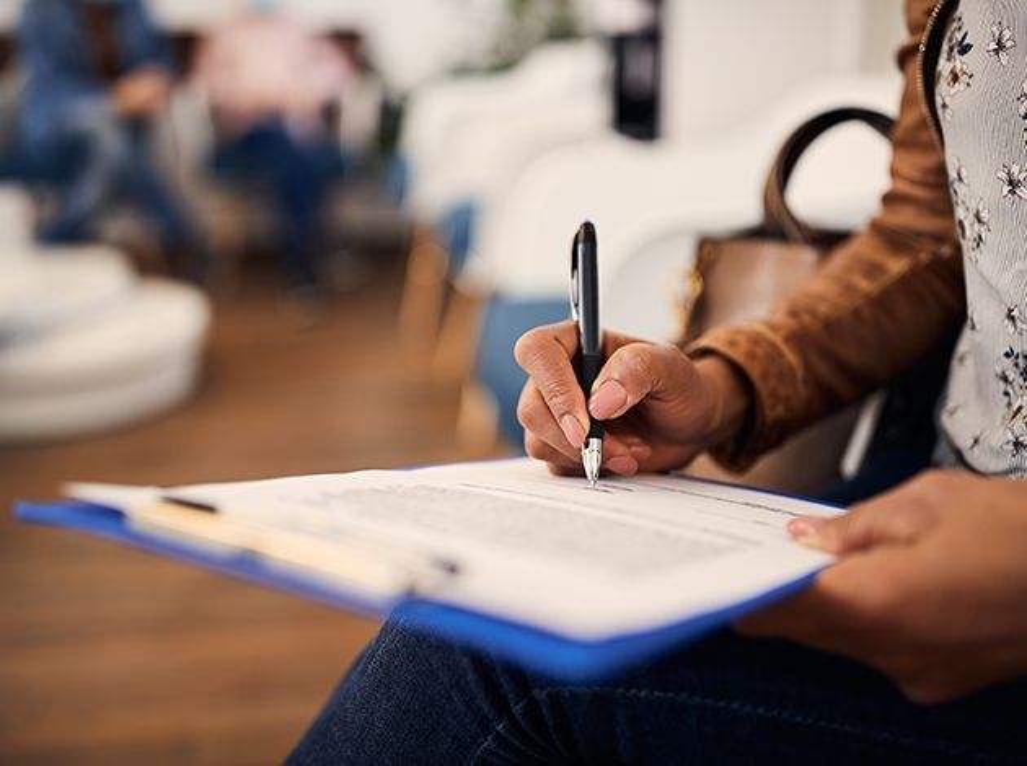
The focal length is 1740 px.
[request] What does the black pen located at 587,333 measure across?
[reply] About 0.5 in
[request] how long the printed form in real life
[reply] About 10.5 in
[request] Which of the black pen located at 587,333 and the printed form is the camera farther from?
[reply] The black pen
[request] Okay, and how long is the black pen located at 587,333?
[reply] About 5.1 in
